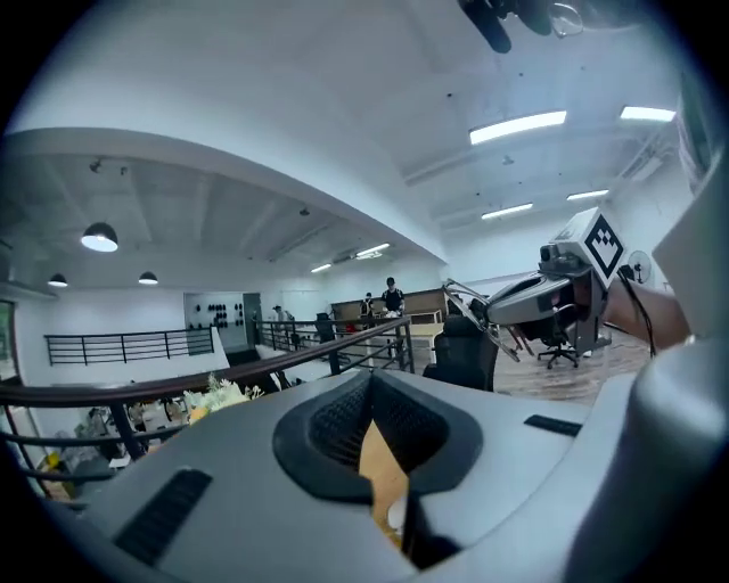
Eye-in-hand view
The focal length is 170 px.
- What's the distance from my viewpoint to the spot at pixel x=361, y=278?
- Approximately 611.9 cm.
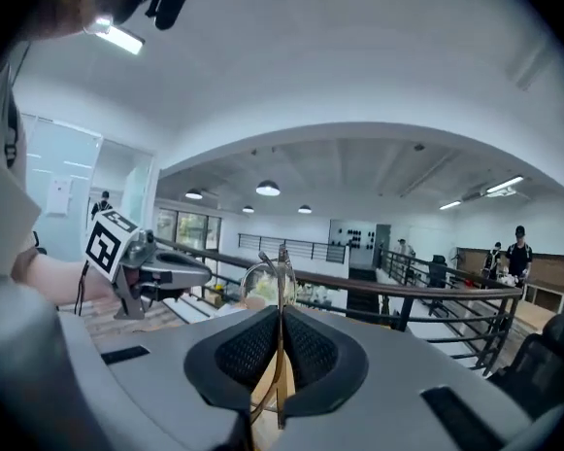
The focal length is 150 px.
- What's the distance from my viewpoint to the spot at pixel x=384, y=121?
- Approximately 83.9 cm.
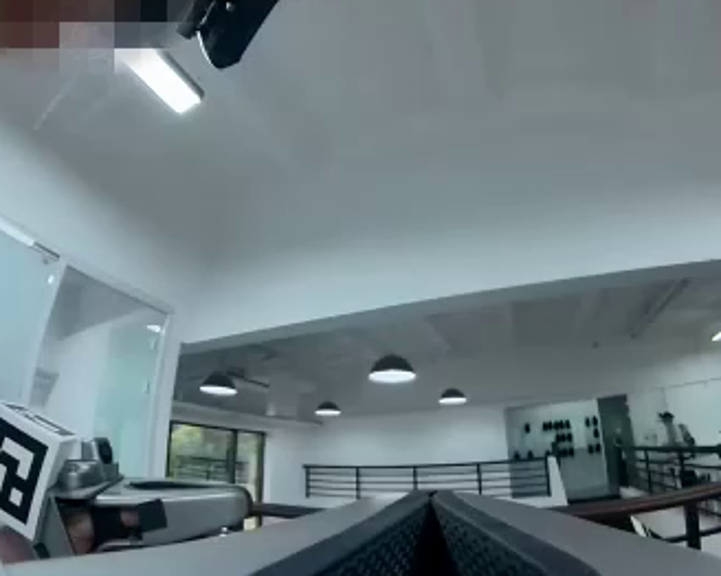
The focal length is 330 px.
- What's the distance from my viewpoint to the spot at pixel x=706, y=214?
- Approximately 131.4 cm.
